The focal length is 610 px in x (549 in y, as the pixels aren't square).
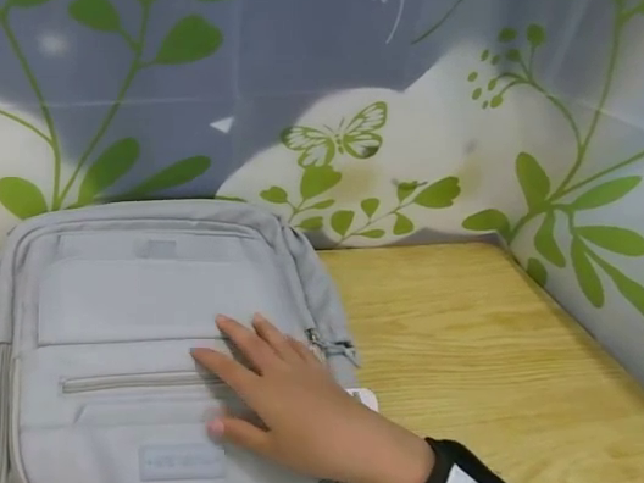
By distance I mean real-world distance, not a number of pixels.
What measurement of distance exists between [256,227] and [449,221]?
0.290m

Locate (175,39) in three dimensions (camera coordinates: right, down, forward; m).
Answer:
(-0.131, -0.205, 0.531)

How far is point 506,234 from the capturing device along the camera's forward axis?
86.6cm

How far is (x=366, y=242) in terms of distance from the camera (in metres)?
0.832

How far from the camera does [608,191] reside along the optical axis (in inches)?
28.55

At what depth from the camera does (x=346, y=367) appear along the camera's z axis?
0.574 m

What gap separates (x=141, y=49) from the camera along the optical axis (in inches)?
20.74

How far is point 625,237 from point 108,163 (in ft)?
1.673

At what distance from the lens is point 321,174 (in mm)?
718

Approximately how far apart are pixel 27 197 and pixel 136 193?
4.67 inches

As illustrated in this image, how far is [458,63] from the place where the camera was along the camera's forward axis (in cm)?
66.5

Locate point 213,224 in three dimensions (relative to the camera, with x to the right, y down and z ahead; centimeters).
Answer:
(-11.5, -2.0, 64.9)

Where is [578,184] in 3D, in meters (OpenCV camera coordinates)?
(0.276, -0.073, 0.746)

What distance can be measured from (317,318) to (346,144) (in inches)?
8.58

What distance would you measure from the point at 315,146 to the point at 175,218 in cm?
17.7

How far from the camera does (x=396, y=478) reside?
38.0 centimetres

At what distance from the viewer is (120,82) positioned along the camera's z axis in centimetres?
54.4

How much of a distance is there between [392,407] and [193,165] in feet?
1.090
